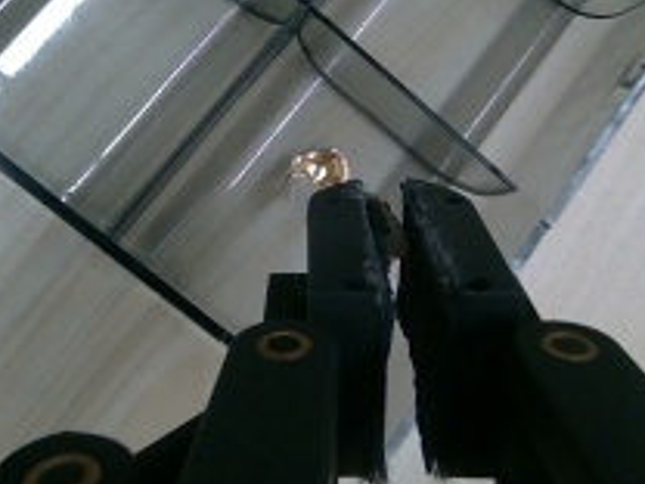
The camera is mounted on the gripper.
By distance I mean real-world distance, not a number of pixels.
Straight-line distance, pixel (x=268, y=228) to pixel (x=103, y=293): 4 cm.
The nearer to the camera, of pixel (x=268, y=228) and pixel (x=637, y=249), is pixel (x=268, y=228).
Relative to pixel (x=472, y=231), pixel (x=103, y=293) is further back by 6 cm.
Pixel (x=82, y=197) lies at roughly 15 cm from the camera.
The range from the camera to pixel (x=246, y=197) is 16 cm.
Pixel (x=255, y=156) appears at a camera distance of 16 cm.
